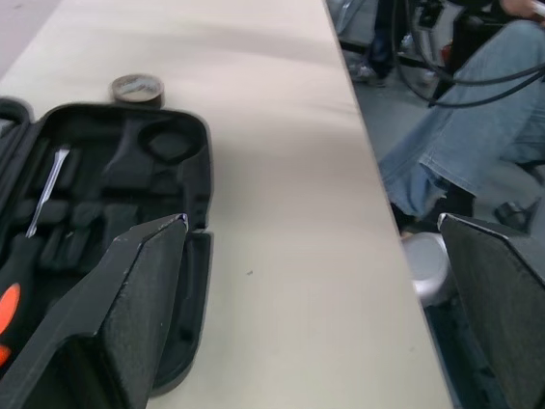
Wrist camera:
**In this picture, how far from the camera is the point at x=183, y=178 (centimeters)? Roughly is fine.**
30cm

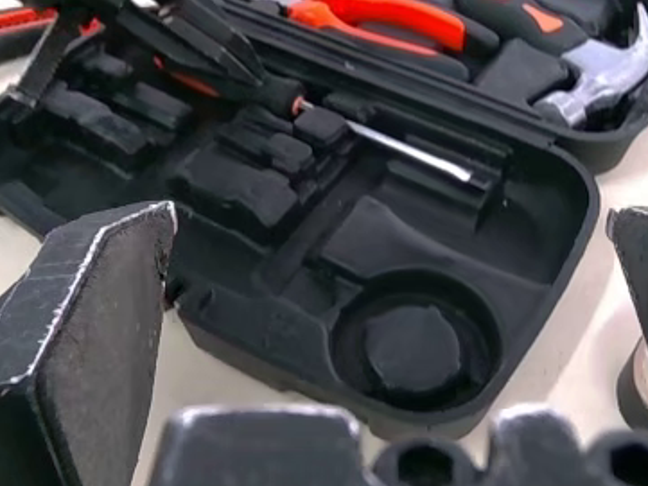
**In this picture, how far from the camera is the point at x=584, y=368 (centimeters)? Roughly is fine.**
25cm

